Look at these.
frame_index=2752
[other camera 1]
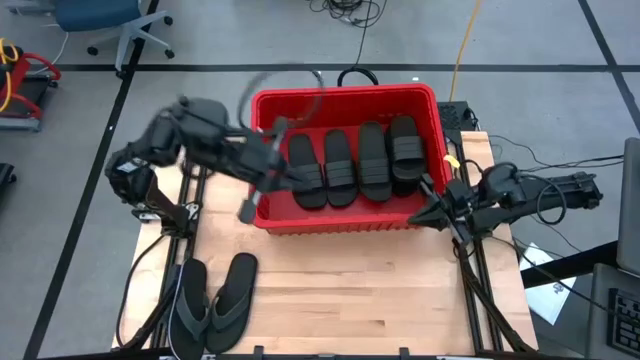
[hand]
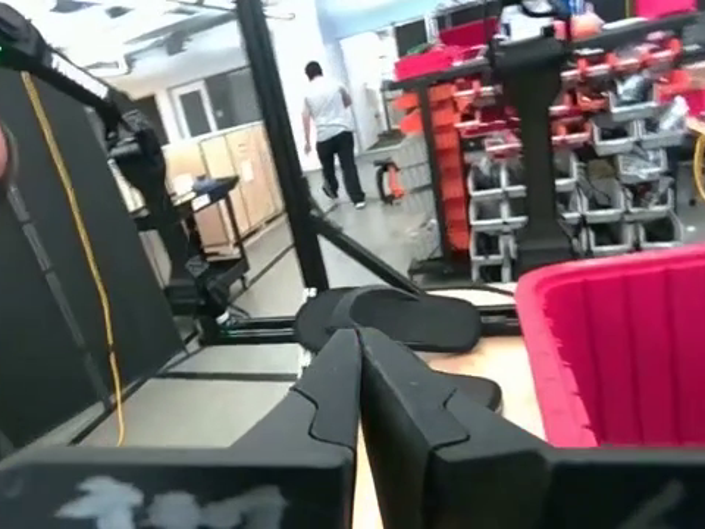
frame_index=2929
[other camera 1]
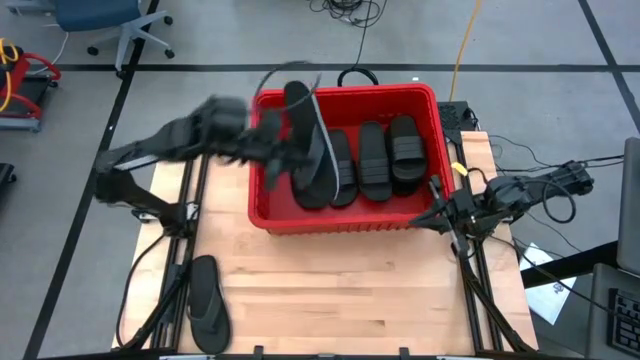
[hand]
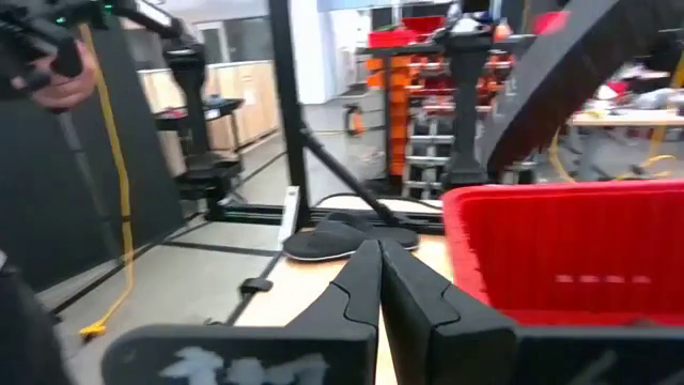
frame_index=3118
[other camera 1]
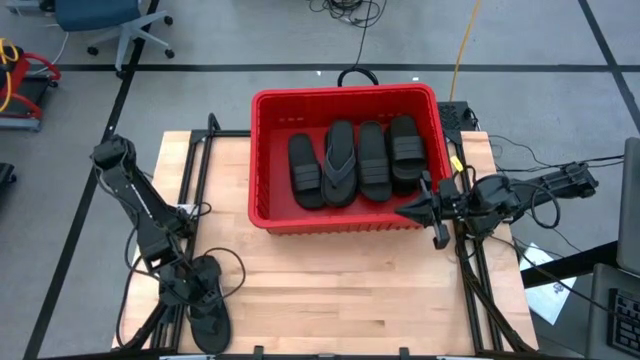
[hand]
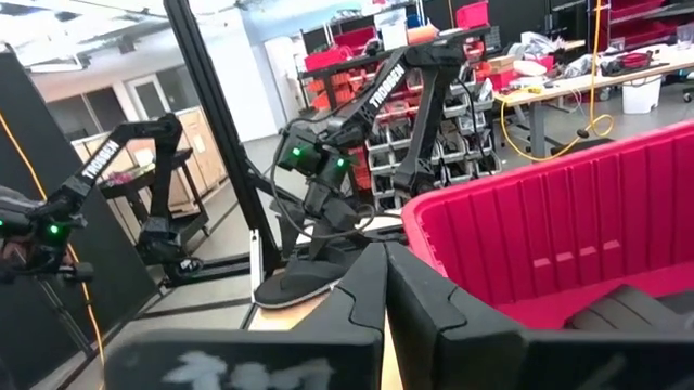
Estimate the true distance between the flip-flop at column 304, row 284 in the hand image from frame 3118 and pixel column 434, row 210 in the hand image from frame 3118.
It's about 31 cm.

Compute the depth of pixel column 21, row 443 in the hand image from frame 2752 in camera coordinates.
Looks like 204 cm.

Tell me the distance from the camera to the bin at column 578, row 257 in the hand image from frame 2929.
Its depth is about 48 cm.

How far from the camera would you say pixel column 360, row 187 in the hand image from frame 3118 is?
I'd estimate 280 cm.

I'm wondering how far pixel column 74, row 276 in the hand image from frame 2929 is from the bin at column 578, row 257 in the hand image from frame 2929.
260 cm or so.

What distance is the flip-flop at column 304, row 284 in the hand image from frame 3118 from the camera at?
That's 65 cm.

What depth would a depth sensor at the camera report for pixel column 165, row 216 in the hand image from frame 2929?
257 cm, roughly.

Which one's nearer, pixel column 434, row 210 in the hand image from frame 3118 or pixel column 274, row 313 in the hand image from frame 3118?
It's pixel column 434, row 210 in the hand image from frame 3118.

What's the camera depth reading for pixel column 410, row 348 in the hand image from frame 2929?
Its depth is about 7 cm.

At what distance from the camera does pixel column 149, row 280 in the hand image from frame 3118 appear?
Roughly 253 cm.

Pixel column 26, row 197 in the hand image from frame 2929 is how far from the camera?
Approximately 185 cm.

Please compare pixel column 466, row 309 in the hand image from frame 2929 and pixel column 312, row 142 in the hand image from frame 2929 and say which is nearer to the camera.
Pixel column 466, row 309 in the hand image from frame 2929 is in front.

